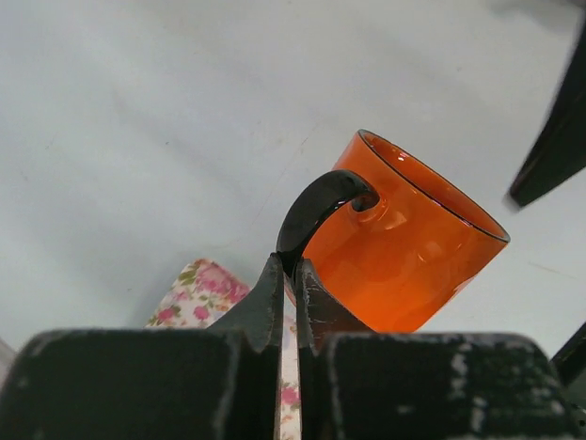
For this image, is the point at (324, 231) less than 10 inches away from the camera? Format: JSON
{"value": true}
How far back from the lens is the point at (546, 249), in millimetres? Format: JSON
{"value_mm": 332}
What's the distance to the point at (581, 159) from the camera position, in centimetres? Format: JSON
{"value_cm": 15.0}
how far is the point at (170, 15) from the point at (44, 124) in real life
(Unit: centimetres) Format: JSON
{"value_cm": 17.4}
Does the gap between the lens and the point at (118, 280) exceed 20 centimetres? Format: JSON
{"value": true}
